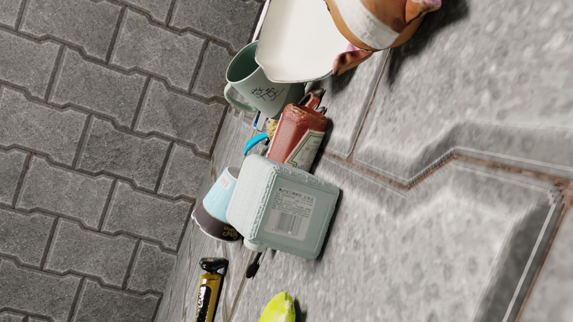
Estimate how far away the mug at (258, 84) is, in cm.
64.4
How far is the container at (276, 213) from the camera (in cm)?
44.6
